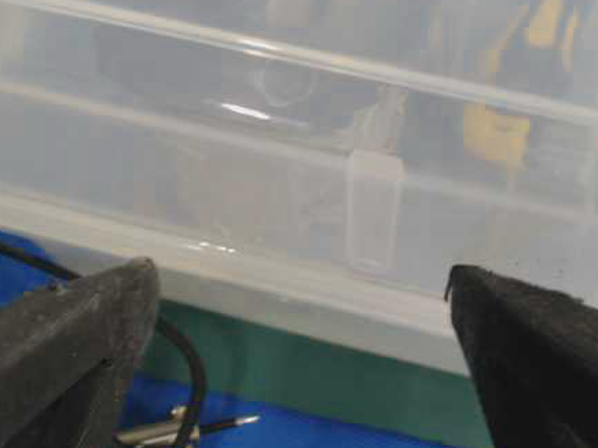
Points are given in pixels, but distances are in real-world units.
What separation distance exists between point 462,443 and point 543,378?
15.8 cm

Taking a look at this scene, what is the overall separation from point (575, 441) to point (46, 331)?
78mm

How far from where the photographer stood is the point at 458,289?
0.159 m

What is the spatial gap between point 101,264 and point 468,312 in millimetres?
116

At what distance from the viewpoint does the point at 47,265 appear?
0.864ft

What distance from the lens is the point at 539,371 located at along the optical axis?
11.8 centimetres

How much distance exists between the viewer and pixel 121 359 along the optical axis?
146 millimetres

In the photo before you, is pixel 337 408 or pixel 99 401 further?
pixel 337 408

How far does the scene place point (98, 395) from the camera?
0.138 meters

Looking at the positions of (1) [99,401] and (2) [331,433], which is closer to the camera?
(1) [99,401]

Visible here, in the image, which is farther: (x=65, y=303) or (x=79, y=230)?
(x=79, y=230)

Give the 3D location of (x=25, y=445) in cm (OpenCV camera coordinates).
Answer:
(-4.1, 3.3, 13.1)

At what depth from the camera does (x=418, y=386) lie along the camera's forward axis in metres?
0.272

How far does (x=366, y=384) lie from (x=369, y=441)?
0.058 ft

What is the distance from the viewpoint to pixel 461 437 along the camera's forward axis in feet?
0.874

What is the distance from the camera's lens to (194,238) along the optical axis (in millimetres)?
220

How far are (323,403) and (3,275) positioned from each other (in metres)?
0.113

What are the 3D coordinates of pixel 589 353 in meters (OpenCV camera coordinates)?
(0.035, 0.016, 0.106)

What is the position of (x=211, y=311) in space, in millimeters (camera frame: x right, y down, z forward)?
(-28, 28, 276)

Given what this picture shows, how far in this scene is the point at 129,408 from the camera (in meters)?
0.270

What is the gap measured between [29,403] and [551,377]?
0.066 metres
